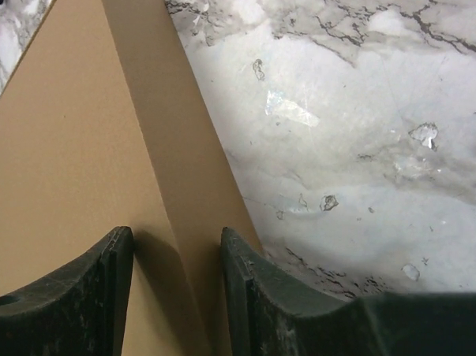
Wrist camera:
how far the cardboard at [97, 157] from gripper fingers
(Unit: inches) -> About 2.4 in.
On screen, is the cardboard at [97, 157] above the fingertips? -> Yes.
